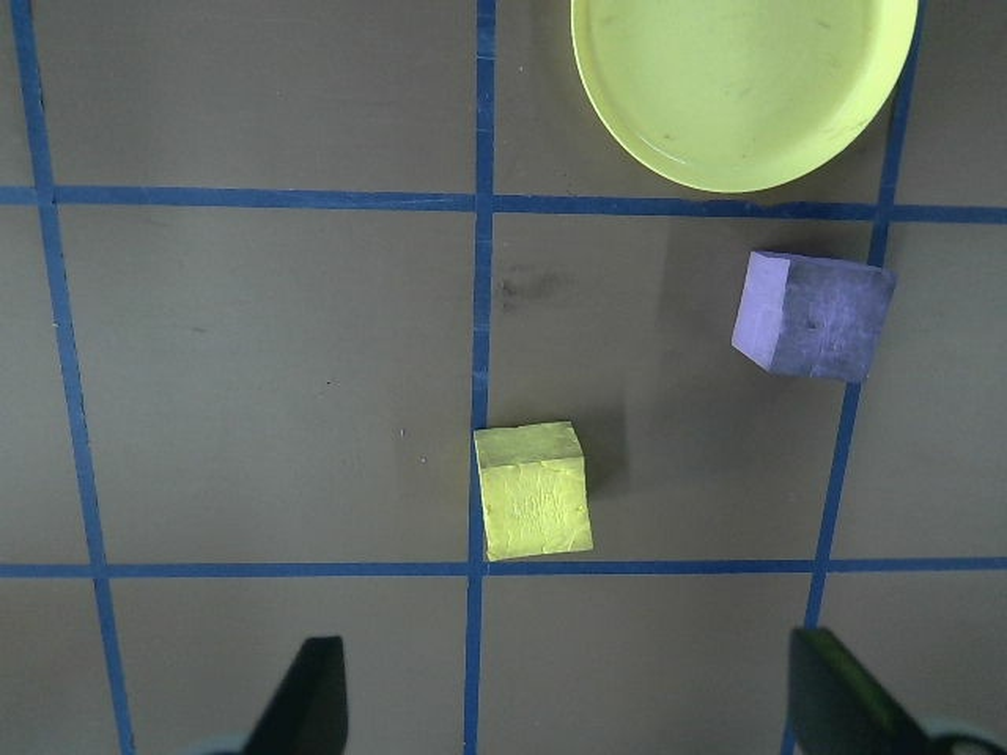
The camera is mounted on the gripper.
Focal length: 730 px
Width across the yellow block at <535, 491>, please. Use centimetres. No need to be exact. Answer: I'd say 6 centimetres.
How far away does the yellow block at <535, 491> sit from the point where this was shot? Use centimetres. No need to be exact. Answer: Its depth is about 41 centimetres.
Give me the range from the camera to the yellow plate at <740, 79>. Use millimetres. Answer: Its depth is about 400 millimetres.
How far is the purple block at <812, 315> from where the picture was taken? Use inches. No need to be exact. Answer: The depth is 15 inches.
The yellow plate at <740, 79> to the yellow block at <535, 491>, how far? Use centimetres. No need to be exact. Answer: Roughly 25 centimetres in a straight line.
